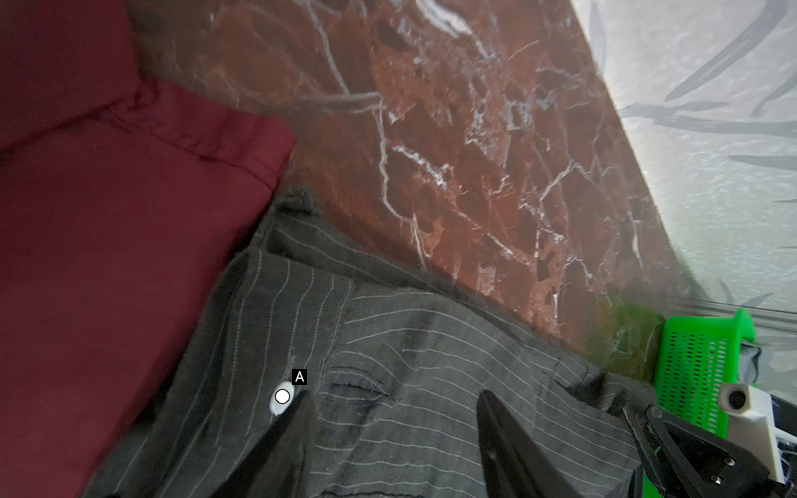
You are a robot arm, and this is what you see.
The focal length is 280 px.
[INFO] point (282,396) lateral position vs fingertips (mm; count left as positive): +46
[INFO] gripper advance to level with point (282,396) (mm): 16
